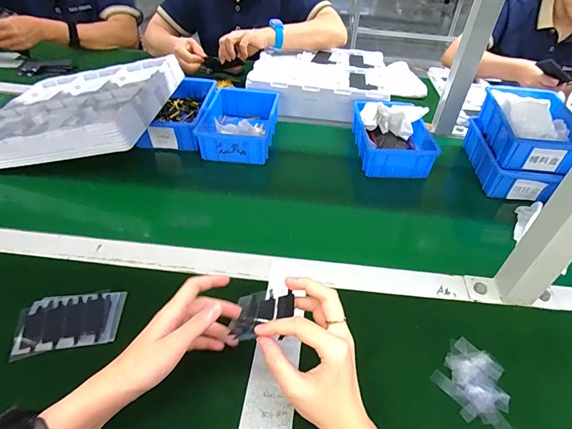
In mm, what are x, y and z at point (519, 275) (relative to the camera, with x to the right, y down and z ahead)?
(286, 75, 409)

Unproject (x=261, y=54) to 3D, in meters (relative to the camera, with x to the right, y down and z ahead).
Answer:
(-0.061, -0.409, 0.891)

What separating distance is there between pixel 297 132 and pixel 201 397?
0.588 m

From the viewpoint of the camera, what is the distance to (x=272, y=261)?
484 mm

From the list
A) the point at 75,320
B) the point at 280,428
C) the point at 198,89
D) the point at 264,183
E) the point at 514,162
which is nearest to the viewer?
the point at 280,428

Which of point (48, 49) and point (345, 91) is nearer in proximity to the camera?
point (345, 91)

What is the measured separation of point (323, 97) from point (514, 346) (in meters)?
0.572

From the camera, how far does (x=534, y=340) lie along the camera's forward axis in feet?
1.304

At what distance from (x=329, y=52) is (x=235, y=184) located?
509 millimetres

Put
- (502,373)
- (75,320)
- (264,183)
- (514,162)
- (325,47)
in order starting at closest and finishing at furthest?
(502,373) → (75,320) → (514,162) → (264,183) → (325,47)

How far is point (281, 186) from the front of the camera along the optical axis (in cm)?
68.1

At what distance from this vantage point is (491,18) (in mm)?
609

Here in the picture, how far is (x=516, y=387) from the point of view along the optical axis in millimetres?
361

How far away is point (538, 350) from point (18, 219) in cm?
93.7

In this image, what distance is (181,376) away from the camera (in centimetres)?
36.1

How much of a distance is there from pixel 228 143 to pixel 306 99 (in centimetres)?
22.8

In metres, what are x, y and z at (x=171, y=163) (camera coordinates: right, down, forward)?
(-0.221, -0.100, 0.695)

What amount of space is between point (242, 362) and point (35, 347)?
0.224 m

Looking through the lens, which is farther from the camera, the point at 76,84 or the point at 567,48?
the point at 567,48

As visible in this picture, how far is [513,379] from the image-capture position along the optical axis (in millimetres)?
368

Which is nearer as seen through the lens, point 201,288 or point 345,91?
point 201,288

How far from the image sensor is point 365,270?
47.3 centimetres

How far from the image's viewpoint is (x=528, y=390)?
1.181ft
